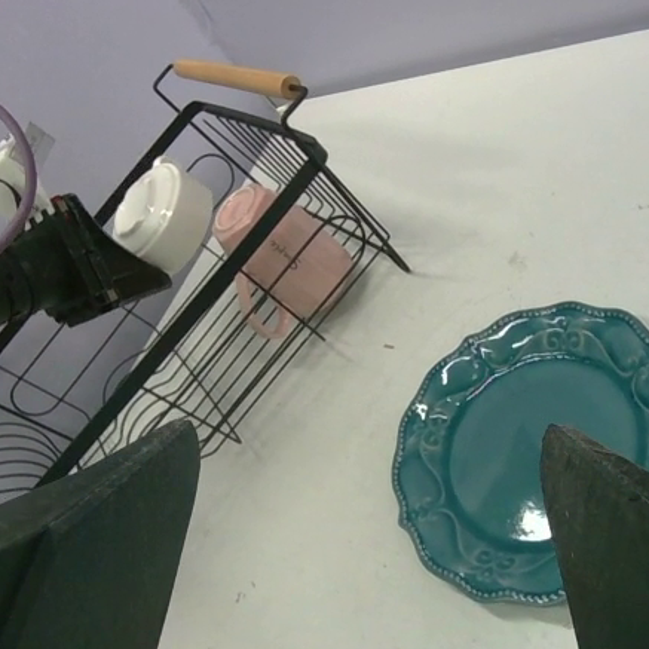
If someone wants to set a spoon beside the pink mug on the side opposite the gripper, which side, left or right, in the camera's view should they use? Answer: Left
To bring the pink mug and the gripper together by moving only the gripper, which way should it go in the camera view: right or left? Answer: Left
